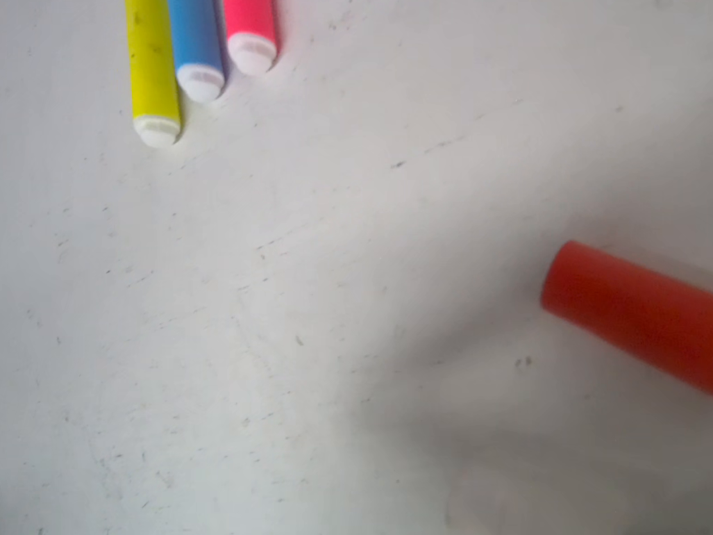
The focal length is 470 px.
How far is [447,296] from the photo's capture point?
12.0cm

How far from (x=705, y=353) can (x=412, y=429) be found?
7.1 centimetres

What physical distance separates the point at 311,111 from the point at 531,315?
3.75 inches

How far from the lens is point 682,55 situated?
0.310 ft

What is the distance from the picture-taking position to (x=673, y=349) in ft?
0.254

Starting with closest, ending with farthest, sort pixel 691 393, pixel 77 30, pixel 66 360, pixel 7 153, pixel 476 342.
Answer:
pixel 691 393
pixel 476 342
pixel 66 360
pixel 77 30
pixel 7 153

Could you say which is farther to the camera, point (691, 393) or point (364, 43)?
point (364, 43)

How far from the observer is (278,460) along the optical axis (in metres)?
0.147

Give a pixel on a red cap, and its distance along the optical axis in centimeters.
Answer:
[653, 319], 8.0 centimeters

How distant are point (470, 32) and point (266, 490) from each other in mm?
139

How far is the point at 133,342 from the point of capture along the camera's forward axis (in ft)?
0.658

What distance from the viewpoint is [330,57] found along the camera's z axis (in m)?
0.157

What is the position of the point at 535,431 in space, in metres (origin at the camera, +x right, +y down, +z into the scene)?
(0.042, 0.036, 0.102)

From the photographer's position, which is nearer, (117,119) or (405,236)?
(405,236)

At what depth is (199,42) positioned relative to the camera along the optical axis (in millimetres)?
182

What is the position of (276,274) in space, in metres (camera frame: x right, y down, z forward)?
(-0.024, 0.003, 0.158)

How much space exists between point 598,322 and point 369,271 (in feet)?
0.217

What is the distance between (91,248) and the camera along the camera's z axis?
0.229 metres
